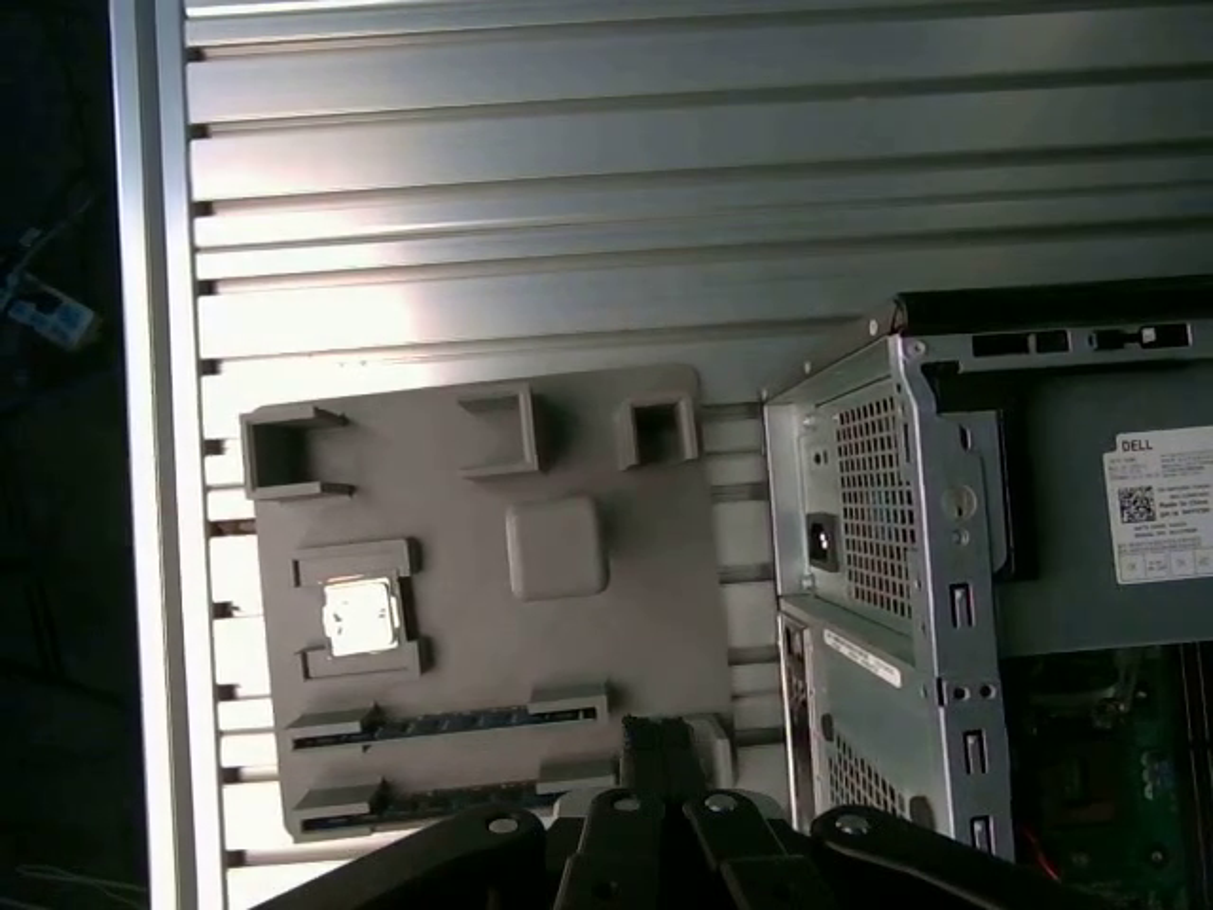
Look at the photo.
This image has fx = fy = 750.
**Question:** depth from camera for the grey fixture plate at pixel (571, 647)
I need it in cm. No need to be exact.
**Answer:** 36 cm

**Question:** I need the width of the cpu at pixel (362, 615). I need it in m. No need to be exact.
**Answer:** 0.04 m

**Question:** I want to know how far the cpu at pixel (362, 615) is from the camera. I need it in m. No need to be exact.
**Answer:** 0.34 m

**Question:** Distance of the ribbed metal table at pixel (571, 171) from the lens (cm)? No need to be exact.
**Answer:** 37 cm

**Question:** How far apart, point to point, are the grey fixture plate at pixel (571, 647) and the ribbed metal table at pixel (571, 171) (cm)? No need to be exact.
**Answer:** 23 cm

